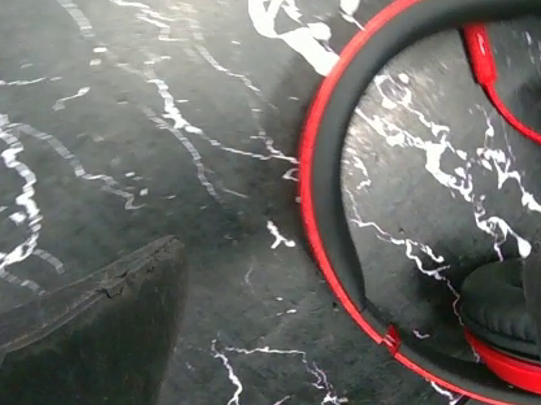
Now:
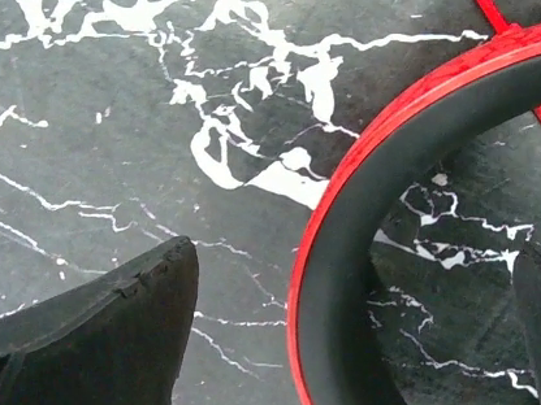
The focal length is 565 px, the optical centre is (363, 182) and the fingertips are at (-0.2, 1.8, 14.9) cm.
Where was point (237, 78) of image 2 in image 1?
out of view
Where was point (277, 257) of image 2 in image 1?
[278, 100]
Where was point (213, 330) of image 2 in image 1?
[203, 149]
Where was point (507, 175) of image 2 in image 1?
[440, 89]
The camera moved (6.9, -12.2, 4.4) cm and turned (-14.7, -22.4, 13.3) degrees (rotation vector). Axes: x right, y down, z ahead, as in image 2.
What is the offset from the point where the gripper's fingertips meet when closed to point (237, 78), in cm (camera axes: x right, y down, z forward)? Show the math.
Same point in image 1: out of view, so can't triangulate
Estimated depth ≈ 16.0 cm
Right of the camera = (x - centre x) · depth / focal length = (237 - 363) · 16.0 / 565 = -3.6 cm
Down from the camera = (y - centre y) · depth / focal length = (78 - 182) · 16.0 / 565 = -2.9 cm
Offset = (right, down, depth) - fingertips = (-3.6, -2.9, 16.0) - (-0.2, 1.8, 14.9) = (-3.4, -4.7, 1.1) cm
Between the fingers? no
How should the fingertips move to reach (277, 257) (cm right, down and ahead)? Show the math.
Same point in image 1: (278, 100)
Lens distortion: small
With the camera's turn undone = (278, 100) rotated by (14.7, 22.4, -13.3) degrees = (467, -62)
Shift in y = -62 - 257 = -319 px
Pixels from centre = -62 - 182 = -244 px
Depth = (focal length · move down - pixels from centre · move ahead) / shift = (565 · (-12.2) - (-244) · 4.4) / (-319) = (-6893 - (-1073.6)) / (-319) = -5819.4 / (-319) = 18.2 cm
Right of the camera = (x - centre x) · depth / focal length = (277 - 363) · 18.2 / 565 = -2.8 cm
Down from the camera = (y - centre y) · depth / focal length = (257 - 182) · 18.2 / 565 = 2.4 cm
Offset = (right, down, depth) - fingertips = (-2.8, 2.4, 18.2) - (-0.2, 1.8, 14.9) = (-2.6, 0.6, 3.3) cm
Between the fingers? no
